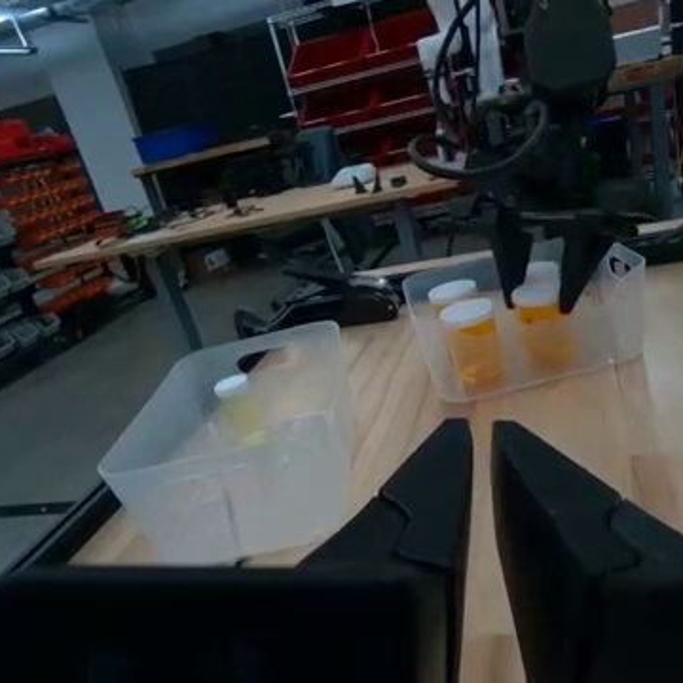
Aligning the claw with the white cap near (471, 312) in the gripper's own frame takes 1.8 centimetres right and 9.2 centimetres down.
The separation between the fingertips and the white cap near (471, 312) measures 40.3 centimetres.
